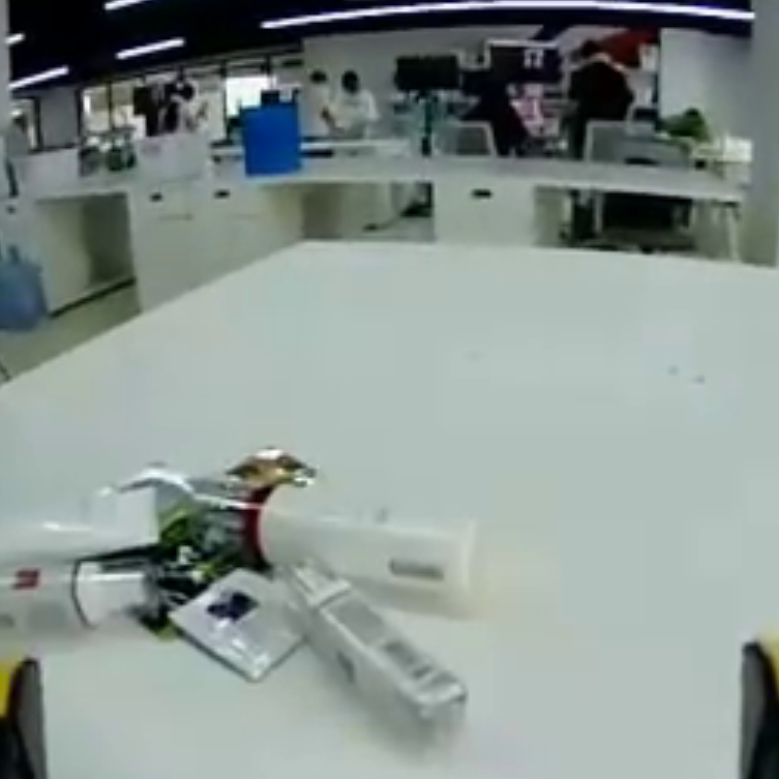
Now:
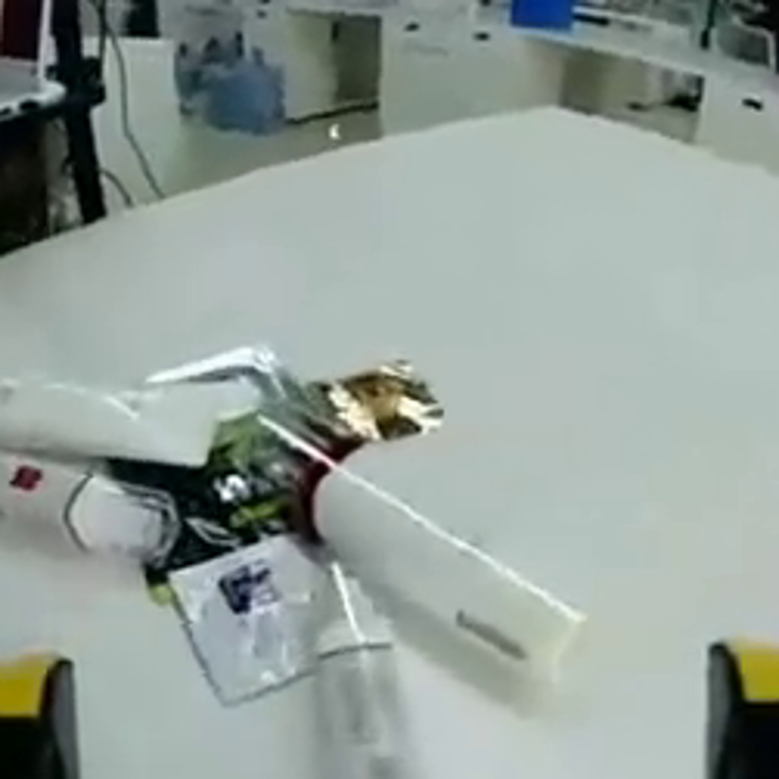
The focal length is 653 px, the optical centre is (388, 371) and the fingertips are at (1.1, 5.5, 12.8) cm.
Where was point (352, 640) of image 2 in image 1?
[328, 595]
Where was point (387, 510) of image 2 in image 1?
[310, 523]
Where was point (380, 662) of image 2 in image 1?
[355, 596]
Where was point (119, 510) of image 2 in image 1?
[113, 581]
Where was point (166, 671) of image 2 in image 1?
[194, 677]
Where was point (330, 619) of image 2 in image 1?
[303, 596]
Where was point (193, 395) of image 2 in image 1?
[131, 500]
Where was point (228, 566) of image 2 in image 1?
[210, 598]
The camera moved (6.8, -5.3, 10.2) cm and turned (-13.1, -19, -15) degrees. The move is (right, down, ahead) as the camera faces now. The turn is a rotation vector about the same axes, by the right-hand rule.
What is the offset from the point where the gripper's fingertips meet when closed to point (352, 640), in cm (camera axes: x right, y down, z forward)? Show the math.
Match in image 1: (328, 595)
Lens distortion: large, but it mostly cancels out here
Corrected for the turn = (328, 595) rotated by (13.1, 19, 15) degrees = (508, 446)
Parallax in y = 446 - 640 = -194 px
Pixels from centre = 446 - 371 = 75 px
Depth = (focal length * move down - pixels from centre * move ahead) / parallax = (653 * (-5.3) - 75 * 10.2) / (-194) = (-3460.9 - 765) / (-194) = -4225.9 / (-194) = 21.8 cm
Right of the camera ~ -1.3 cm
Down from the camera ~ 9.6 cm
Offset = (right, down, depth) - fingertips = (-1.3, 9.6, 21.8) - (1.1, 5.5, 12.8) = (-2.4, 4.1, 9.0) cm
Is that point where the fingertips would close? no
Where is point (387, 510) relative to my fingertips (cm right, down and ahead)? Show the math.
Match in image 1: (310, 523)
Lens distortion: small
Corrected for the turn = (310, 523) rotated by (13.1, 19, 15) degrees = (510, 376)
Parallax in y = 376 - 510 = -134 px
Pixels from centre = 376 - 371 = 5 px
Depth = (focal length * move down - pixels from centre * move ahead) / parallax = (653 * (-5.3) - 5 * 10.2) / (-134) = (-3460.9 - 51) / (-134) = -3511.9 / (-134) = 26.2 cm
Right of the camera = (x - centre x) * depth / focal length = (387 - 388) * 26.2 / 653 = 0.0 cm
Down from the camera = (y - centre y) * depth / focal length = (510 - 371) * 26.2 / 653 = 5.6 cm
Offset = (right, down, depth) - fingertips = (0.0, 5.6, 26.2) - (1.1, 5.5, 12.8) = (-1.1, 0.1, 13.4) cm
Is that point where the fingertips would close? no
